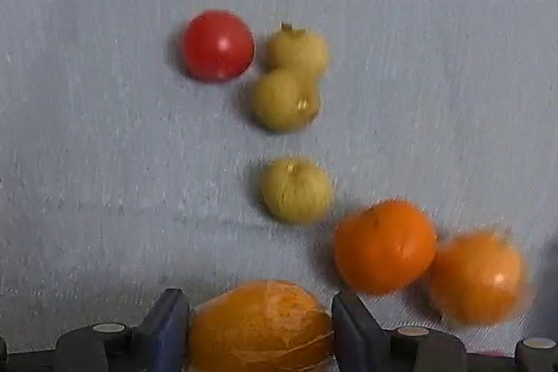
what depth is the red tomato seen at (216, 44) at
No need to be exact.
24 centimetres
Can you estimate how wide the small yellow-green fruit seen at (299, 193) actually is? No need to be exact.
3 centimetres
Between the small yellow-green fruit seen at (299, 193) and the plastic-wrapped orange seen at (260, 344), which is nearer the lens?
the plastic-wrapped orange
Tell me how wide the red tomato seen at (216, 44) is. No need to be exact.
3 centimetres
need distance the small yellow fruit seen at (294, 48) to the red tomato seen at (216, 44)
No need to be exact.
3 centimetres
